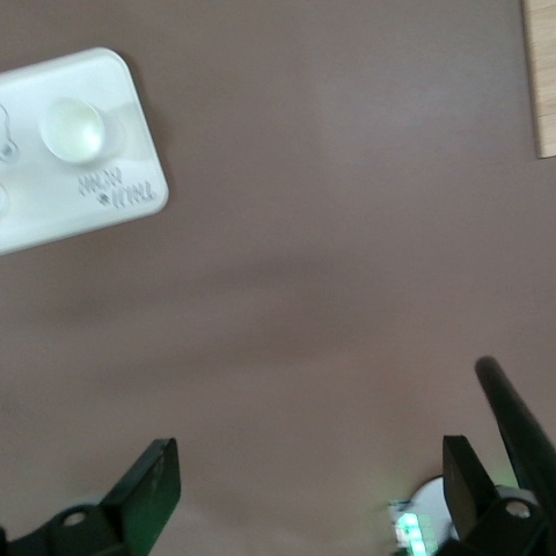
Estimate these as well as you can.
If someone blew on the cup from the side facing away from the middle of the photo, which way would it drift in the image, right or left?
=> Right
Sliding the camera sideways to centre the cup, which way should it move, right or left?
=> Left
If this photo were printed as a transparency, would the tray near (x=94, y=197) appear on the left or right when viewed face-up?
=> Left
